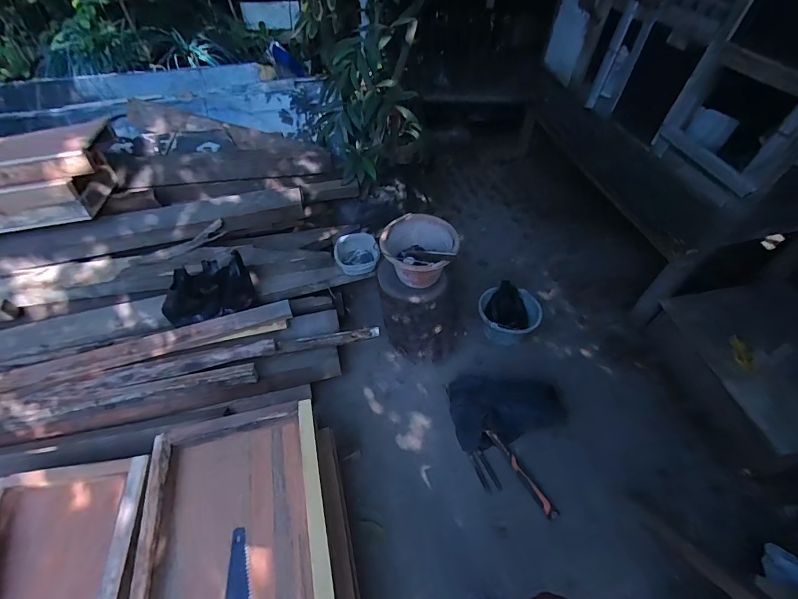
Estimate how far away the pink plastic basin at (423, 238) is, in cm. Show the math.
Edge pixels: (379, 247), (459, 247)
True span ≈ 27.6 cm
Span in pixels = 459 − 379 = 80 px
Focal length ≈ 380 px
Distance = focal length × true span / span in pixels = 380 × 27.6 / 80 = 131.1 cm
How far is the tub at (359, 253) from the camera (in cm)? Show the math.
Edge pixels: (333, 253), (380, 253)
True span ≈ 18.6 cm
Span in pixels = 380 − 333 = 47 px
Distance = focal length × true span / span in pixels = 380 × 18.6 / 47 = 150.4 cm
